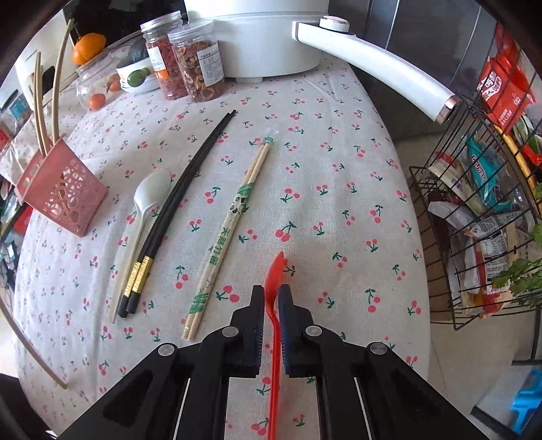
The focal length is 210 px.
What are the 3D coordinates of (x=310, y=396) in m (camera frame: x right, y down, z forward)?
(0.026, 0.112, 0.116)

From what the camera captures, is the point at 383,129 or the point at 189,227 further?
the point at 383,129

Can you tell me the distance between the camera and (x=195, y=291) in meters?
0.15

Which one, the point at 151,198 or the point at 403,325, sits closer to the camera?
the point at 403,325

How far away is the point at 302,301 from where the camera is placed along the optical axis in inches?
5.67

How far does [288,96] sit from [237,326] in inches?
10.93

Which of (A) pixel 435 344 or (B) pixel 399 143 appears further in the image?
(B) pixel 399 143

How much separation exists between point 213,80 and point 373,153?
0.22m

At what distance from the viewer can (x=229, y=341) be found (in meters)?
0.07

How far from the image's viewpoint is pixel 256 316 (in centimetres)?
9.3

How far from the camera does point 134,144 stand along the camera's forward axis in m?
0.21

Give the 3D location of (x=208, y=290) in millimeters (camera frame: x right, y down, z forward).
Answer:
(-47, 38, 145)

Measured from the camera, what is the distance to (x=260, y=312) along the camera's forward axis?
0.314ft

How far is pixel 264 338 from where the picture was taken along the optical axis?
0.13 meters

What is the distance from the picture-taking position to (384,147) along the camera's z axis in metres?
0.20

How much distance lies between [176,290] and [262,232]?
0.08 m

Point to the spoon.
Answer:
[269, 305]
